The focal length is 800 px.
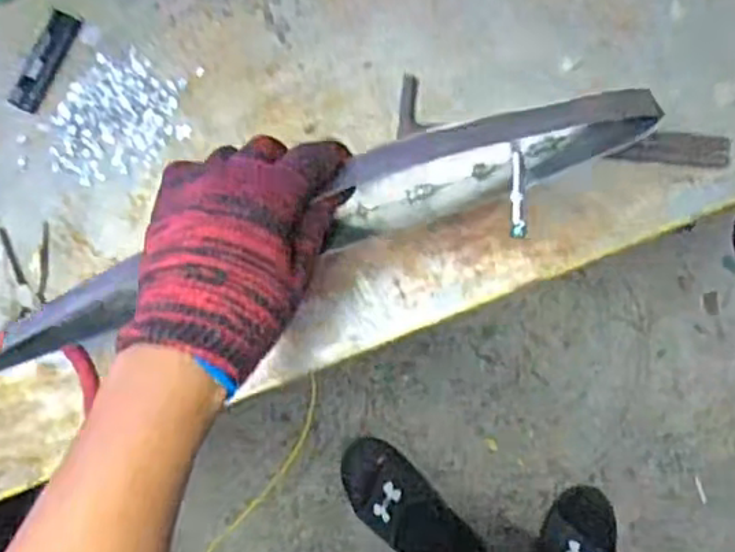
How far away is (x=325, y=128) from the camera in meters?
0.585

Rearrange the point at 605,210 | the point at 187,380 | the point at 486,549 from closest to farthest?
the point at 187,380 < the point at 605,210 < the point at 486,549

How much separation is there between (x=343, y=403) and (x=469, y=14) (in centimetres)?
84.8

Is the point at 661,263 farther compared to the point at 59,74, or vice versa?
the point at 661,263

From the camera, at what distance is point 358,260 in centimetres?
57.6

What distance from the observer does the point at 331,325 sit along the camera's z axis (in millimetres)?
582

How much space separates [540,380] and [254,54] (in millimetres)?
856

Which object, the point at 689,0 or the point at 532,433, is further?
the point at 532,433

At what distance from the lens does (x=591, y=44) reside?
1.841 ft

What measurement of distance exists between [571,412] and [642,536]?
21.8 centimetres

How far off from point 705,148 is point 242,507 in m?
1.008

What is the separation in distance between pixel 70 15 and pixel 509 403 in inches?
36.40

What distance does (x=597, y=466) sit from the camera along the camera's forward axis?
1271 millimetres

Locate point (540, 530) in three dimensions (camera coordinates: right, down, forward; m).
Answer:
(0.275, 0.404, 1.269)

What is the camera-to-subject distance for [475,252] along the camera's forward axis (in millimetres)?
564

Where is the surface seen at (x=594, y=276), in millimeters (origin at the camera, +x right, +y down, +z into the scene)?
(362, 0, 1279)

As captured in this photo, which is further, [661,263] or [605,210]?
[661,263]

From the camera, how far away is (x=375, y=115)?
0.579m

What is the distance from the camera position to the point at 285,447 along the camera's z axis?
4.333 feet

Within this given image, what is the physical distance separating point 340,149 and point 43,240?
277mm

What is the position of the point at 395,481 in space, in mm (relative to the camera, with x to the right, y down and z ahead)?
(44, 325, 1264)

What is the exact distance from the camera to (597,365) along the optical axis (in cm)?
128.2

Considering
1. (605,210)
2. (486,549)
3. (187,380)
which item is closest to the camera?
(187,380)
